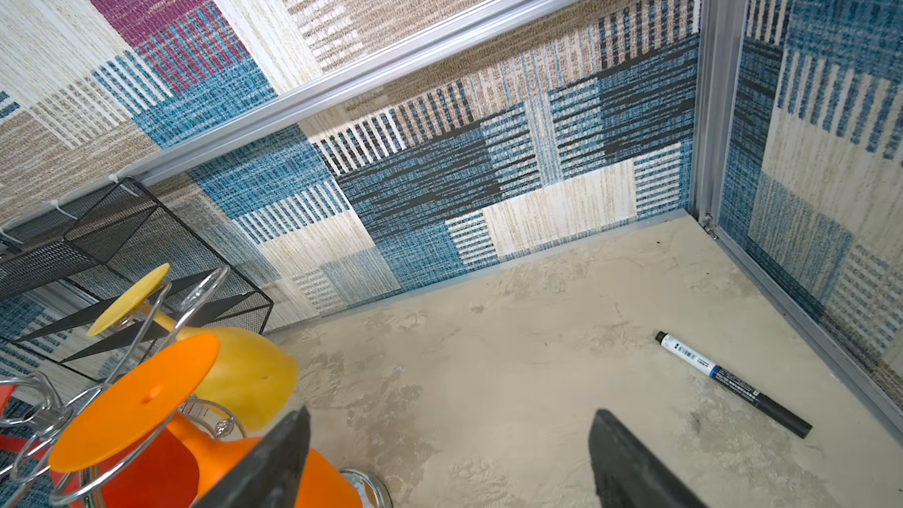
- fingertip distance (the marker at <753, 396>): 0.419m
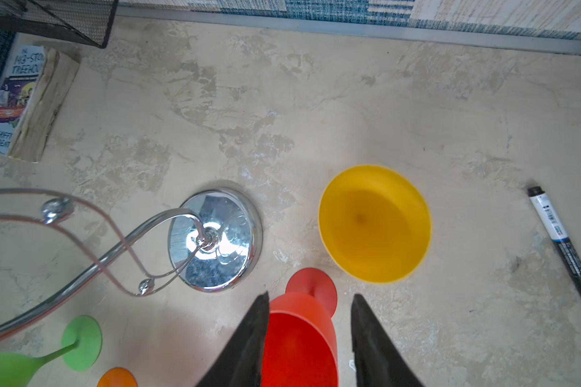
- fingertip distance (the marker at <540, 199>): 0.357m
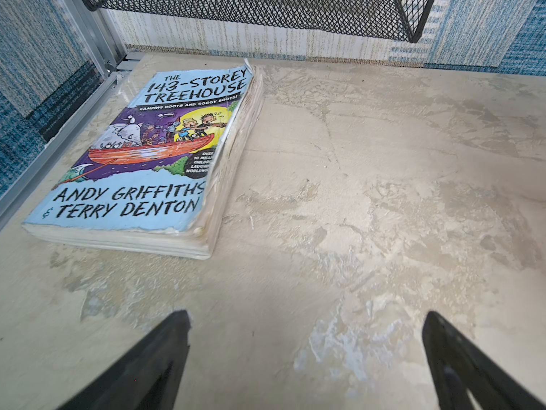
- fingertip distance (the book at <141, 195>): 0.143m
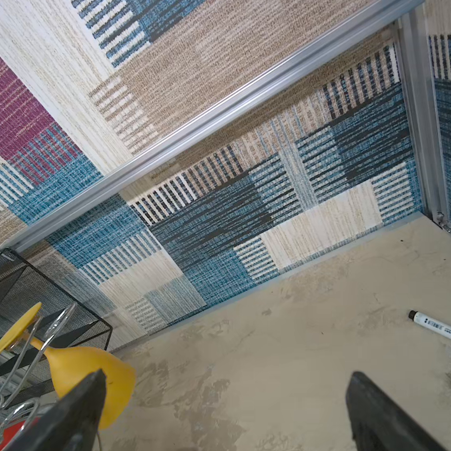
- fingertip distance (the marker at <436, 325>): 0.439m
